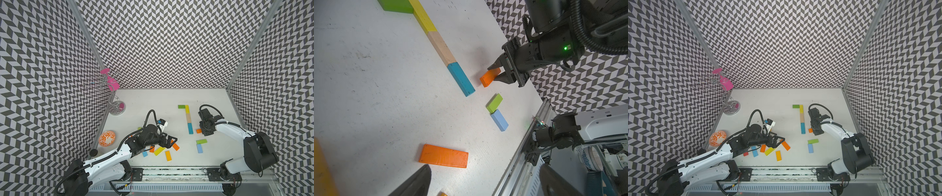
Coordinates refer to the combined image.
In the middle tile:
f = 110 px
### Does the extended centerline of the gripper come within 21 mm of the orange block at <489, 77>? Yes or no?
no

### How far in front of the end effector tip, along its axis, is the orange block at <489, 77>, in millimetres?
247 mm

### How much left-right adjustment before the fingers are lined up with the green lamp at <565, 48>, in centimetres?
right by 14.6 cm

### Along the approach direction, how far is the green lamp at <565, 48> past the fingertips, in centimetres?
14.6 cm

